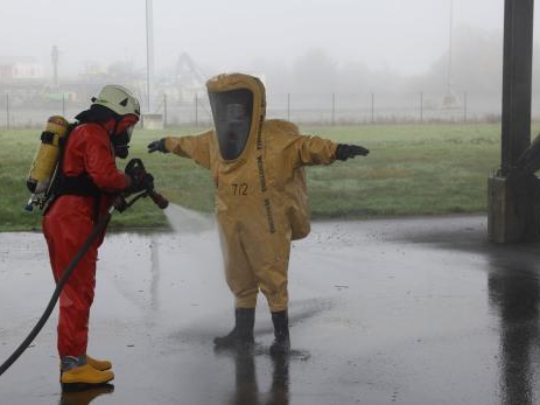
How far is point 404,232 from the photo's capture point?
12253 mm

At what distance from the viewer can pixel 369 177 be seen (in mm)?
19193

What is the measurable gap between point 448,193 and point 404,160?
502 cm

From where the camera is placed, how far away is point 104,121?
5873 millimetres

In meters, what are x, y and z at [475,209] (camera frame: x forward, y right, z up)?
(14.82, 3.17, -0.11)

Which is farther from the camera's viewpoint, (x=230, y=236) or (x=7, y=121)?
(x=7, y=121)

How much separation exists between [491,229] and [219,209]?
18.2 feet

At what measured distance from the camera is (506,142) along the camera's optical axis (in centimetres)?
1092

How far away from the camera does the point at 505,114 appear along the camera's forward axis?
10.9m

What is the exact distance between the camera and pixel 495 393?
5.46 meters

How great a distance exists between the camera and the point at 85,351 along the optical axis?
581cm

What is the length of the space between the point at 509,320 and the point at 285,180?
2216 mm

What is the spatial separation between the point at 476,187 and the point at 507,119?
715 cm

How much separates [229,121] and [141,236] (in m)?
5.91

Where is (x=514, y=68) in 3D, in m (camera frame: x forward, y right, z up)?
(10.65, 2.72, 1.49)

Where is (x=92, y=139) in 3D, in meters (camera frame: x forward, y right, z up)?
(5.67, -1.05, 0.37)

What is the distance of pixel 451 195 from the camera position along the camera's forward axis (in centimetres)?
1669

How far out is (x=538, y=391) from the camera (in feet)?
18.0

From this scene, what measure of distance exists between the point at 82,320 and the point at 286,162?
1702 millimetres

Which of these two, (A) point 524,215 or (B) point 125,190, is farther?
(A) point 524,215

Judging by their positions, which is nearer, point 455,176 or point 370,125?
point 455,176

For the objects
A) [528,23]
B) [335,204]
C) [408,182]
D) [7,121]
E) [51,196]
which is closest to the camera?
[51,196]

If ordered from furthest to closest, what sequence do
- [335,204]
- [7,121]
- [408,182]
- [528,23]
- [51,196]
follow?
[7,121]
[408,182]
[335,204]
[528,23]
[51,196]
